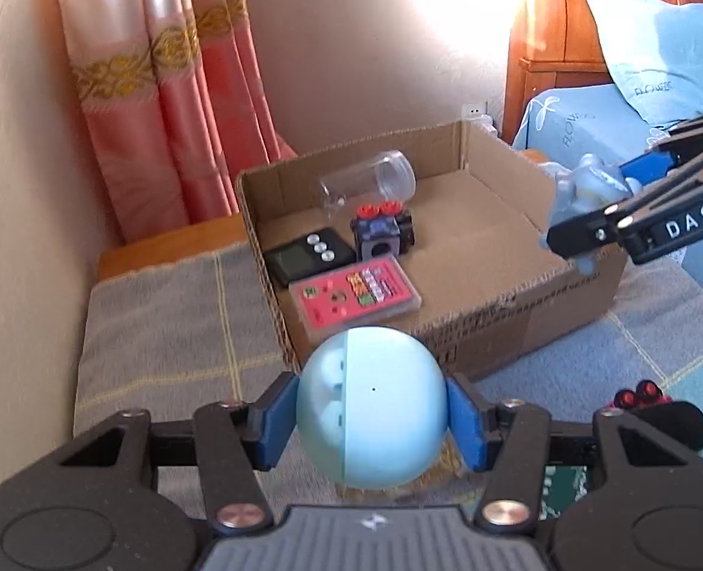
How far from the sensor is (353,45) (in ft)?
3.277

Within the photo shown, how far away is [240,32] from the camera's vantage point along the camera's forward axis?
65.5 centimetres

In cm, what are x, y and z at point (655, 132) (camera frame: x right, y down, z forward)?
(70.3, -35.4, 82.8)

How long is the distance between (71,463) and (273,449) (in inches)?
1.95

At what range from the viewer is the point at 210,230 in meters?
0.462

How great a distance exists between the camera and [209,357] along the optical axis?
336 millimetres

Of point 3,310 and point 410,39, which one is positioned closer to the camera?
point 3,310

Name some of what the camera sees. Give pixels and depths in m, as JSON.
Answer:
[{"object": "open brown cardboard box", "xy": [500, 329], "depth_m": 0.271}]

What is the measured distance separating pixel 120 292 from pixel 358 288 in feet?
0.775

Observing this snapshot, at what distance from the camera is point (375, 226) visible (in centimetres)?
37.3

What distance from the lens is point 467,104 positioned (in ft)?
3.956

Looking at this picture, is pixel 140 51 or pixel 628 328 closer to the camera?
pixel 628 328

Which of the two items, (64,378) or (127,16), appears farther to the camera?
(127,16)

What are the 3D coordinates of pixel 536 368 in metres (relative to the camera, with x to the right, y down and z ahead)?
(0.134, 0.061, 0.305)

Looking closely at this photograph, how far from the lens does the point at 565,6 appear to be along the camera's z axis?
2.853 feet

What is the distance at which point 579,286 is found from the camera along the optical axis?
278 millimetres

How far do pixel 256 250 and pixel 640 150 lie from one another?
845mm

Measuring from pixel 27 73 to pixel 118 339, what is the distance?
0.278 metres
